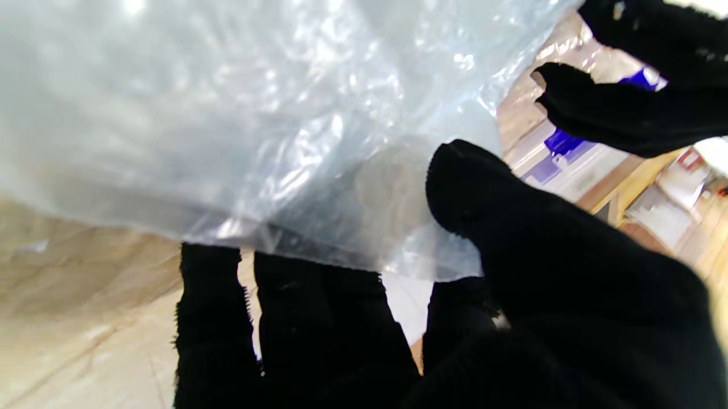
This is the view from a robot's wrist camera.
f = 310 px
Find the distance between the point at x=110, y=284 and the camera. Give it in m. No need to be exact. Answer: 0.13 metres
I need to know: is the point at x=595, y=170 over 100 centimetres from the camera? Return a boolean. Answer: false
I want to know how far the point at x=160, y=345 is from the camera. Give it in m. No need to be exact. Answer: 0.21 metres
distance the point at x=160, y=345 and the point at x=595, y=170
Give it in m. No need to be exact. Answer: 0.90 metres
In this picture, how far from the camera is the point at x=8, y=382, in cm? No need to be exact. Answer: 14 centimetres
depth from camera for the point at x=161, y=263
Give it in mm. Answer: 143 millimetres
